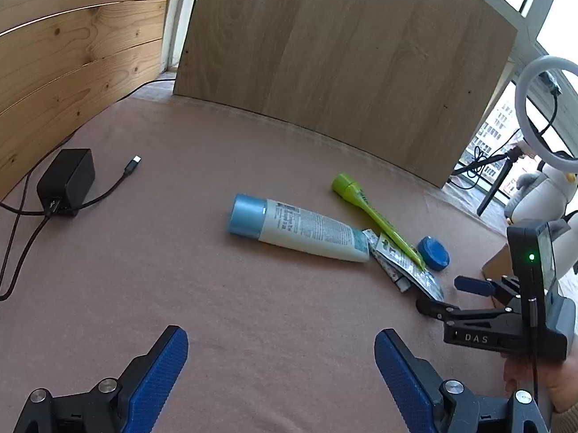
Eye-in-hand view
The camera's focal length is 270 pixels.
### If a robot told to pick up whichever of the blue lid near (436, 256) or the blue cap near (246, 220) is on the left grabbed the wrong one, which did it grab? Format: JSON
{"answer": "the blue lid"}

### Pulling the blue lid to centre it in the picture: is the trailing edge its left or right side? Format: JSON
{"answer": "right"}

### Which is nearer to bumping into the bottom border of the picture: the blue lid or the green tube? Format: JSON
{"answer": "the blue lid"}

### For the blue cap near (246, 220) to have a smaller x coordinate than the green tube, which way must the x-axis increase across the image: left or right? Format: JSON
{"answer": "right"}

